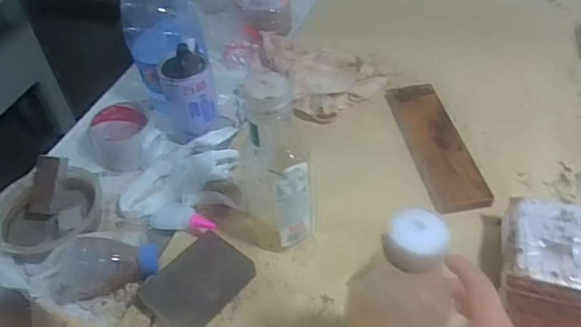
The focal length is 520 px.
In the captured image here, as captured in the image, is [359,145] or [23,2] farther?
[23,2]

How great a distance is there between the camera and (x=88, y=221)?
59.7cm

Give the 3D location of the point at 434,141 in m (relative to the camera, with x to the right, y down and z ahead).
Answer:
(0.183, -0.028, 0.655)

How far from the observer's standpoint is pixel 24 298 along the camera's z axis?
1.510 feet

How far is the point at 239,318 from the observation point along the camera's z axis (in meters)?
0.513

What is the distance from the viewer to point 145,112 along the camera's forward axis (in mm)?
710

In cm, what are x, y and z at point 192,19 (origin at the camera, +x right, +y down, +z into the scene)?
(-13.0, -19.0, 68.0)

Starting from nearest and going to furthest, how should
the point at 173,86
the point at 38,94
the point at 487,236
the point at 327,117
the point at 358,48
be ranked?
the point at 487,236 → the point at 173,86 → the point at 327,117 → the point at 358,48 → the point at 38,94

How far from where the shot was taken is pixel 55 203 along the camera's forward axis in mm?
622

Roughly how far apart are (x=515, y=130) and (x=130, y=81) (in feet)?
1.856

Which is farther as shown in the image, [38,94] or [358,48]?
[38,94]

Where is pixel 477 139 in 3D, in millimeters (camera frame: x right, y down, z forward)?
(244, -32, 674)

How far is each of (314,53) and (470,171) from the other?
0.926ft

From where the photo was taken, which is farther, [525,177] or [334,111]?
[334,111]

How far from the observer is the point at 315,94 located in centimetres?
71.5

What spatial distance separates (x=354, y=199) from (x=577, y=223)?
229 mm

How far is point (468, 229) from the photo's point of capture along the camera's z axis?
571 mm

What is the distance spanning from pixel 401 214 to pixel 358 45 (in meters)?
0.570

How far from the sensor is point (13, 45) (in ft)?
5.268

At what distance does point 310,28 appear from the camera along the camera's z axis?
903mm

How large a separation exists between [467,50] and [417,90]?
13.7 centimetres

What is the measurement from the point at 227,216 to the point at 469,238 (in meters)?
0.276

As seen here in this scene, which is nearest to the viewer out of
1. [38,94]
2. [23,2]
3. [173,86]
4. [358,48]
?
[173,86]
